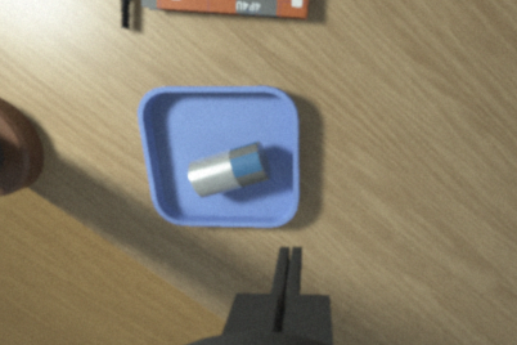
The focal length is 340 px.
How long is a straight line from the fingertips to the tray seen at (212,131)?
Approximately 175 mm

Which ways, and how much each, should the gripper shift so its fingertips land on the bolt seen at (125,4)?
133 mm left, 130 mm up, 147 mm forward

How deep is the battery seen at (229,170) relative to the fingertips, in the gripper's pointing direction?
Approximately 120 mm

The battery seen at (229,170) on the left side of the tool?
Yes

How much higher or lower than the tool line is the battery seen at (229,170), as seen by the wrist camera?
10 mm up

